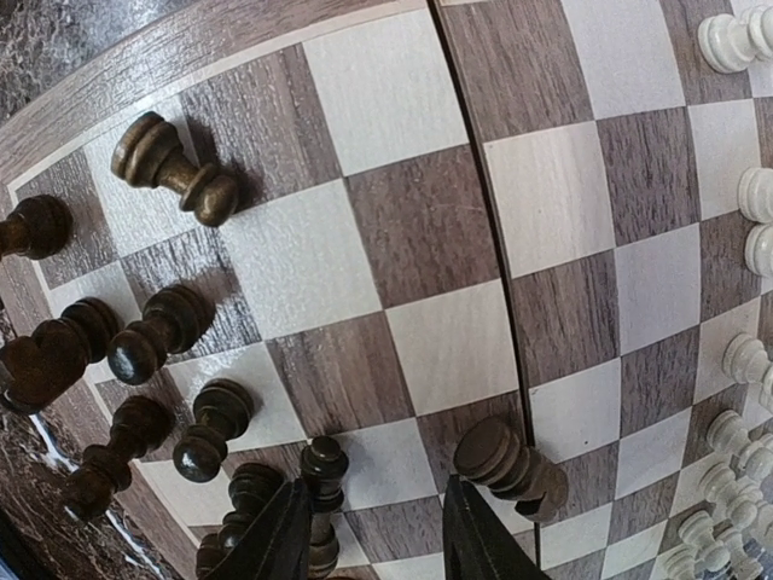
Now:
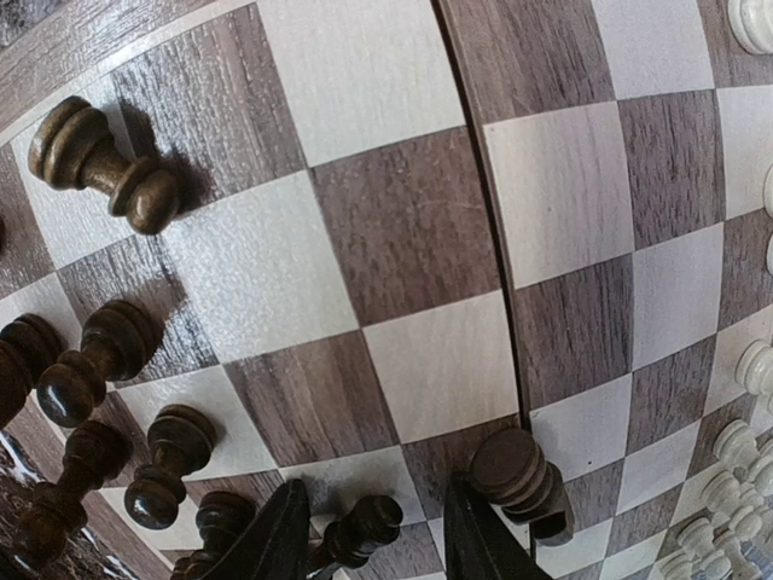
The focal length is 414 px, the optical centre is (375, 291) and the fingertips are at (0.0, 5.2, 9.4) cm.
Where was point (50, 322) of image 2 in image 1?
[109, 304]
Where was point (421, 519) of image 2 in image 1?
[433, 492]
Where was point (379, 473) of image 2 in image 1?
[396, 444]
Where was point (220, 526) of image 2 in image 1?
[251, 492]
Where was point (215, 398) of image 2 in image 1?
[256, 372]
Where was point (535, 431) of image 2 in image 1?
[534, 408]
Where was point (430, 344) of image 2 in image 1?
[441, 325]
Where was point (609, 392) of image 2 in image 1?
[599, 374]
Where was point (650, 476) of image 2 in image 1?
[646, 461]
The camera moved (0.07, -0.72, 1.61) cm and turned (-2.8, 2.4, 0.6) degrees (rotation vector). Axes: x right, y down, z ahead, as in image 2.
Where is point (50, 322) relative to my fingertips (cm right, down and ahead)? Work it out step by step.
Match in image 1: (109, 304)
Lens distortion: too large to triangulate
Estimated depth ≈ 7.5 cm
Right of the camera ≈ -7.5 cm
Down from the camera ≈ 0.7 cm
Offset = (right, down, depth) - fingertips = (-7.5, 0.7, 7.5) - (0.0, 5.2, 9.4) = (-7.5, -4.5, -1.9) cm
Between the fingers? no
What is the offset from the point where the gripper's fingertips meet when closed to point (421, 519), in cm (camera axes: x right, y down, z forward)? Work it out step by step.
Match in image 1: (433, 492)
Lens distortion: too large to triangulate
Estimated depth ≈ 9.8 cm
Right of the camera ≈ 1.2 cm
Down from the camera ≈ 6.1 cm
Offset = (right, down, depth) - fingertips = (1.2, 6.1, 9.8) - (0.0, 5.2, 9.4) = (1.2, 0.9, 0.4) cm
Between the fingers? maybe
